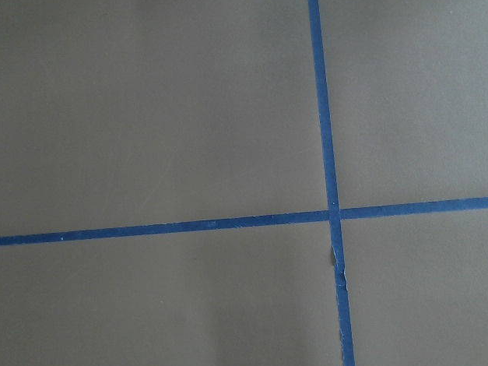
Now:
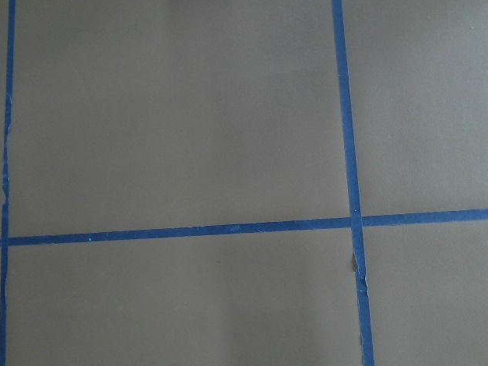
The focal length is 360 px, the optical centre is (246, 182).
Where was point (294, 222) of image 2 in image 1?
[271, 216]
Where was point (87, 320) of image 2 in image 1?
[61, 322]
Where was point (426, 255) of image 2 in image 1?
[406, 247]
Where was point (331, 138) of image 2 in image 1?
[308, 129]
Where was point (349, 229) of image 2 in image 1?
[328, 222]
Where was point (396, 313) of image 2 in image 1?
[376, 307]
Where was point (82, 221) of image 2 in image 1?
[54, 220]
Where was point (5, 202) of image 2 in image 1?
out of view
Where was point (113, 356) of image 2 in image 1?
[88, 358]
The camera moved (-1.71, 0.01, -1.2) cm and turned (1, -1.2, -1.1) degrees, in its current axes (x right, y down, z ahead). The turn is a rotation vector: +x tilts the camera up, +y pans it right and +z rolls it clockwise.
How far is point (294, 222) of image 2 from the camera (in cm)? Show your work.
In image 1: (271, 216)
Lens distortion: small
With the camera's turn undone = (271, 216) rotated by (-1, 1.2, 1.1) degrees = (278, 223)
Disparity in x = 278 − 294 = -16 px
Pixels from centre = 278 − 246 = 32 px
Depth = (focal length × move right − pixels from centre × move ahead) ÷ disparity = (360 × (-1.71) − 32 × (-1.2)) ÷ (-16) = (-615.6 − (-38.4)) ÷ (-16) = -577.2 ÷ (-16) = 36.1 cm
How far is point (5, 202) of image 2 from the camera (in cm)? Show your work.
In image 1: out of view, so can't triangulate
Depth ≈ 42.7 cm
